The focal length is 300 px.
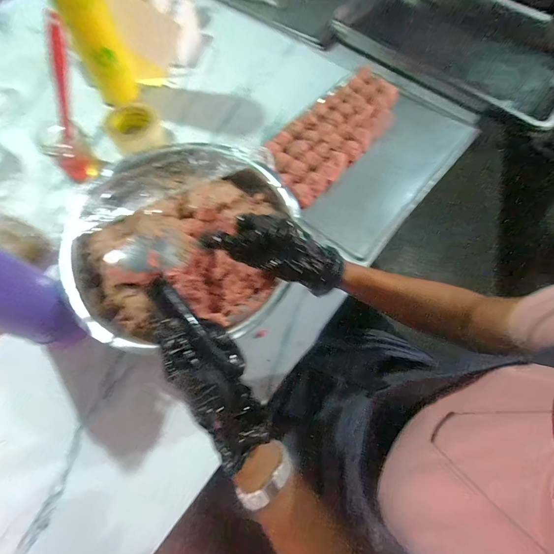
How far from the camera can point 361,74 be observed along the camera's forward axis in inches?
28.30

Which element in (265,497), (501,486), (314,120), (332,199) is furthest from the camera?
(314,120)

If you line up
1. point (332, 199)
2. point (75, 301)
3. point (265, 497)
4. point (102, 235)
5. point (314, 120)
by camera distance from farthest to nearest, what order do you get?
point (314, 120), point (332, 199), point (102, 235), point (75, 301), point (265, 497)

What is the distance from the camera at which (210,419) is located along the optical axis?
25.4 cm

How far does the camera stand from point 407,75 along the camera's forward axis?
73.2 cm

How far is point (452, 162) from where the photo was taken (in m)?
0.66

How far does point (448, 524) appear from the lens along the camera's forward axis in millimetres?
194

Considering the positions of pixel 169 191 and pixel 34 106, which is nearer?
pixel 169 191

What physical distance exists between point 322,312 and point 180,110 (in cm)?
58.8

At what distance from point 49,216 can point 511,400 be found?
69.6cm

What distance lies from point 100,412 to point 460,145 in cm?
84.4

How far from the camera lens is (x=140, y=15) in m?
0.66

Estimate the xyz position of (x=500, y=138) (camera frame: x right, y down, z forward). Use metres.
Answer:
(0.481, -0.297, 0.650)

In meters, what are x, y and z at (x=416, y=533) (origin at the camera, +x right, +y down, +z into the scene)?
(0.099, 0.182, 0.215)

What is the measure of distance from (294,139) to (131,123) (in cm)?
33.8

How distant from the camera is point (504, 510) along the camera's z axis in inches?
6.85

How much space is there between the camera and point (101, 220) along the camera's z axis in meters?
0.46

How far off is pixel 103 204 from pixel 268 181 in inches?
10.13

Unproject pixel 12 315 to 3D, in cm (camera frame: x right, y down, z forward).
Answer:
(-32.6, 4.7, 37.2)

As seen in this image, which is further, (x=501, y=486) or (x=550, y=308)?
(x=550, y=308)

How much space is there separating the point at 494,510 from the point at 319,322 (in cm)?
33.5

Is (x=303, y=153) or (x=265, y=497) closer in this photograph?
(x=265, y=497)

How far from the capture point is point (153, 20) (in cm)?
66.5
